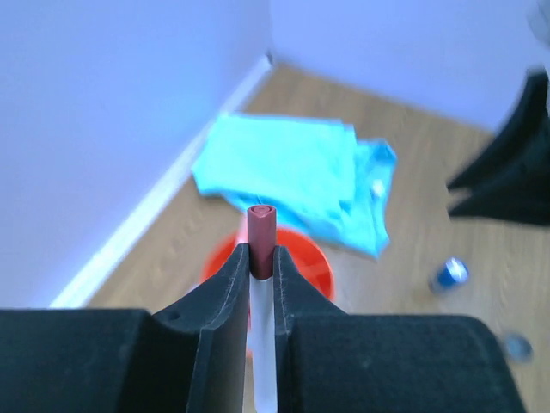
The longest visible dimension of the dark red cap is 33 mm.
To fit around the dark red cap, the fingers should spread 12 mm.
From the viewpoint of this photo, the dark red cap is 143 mm away.
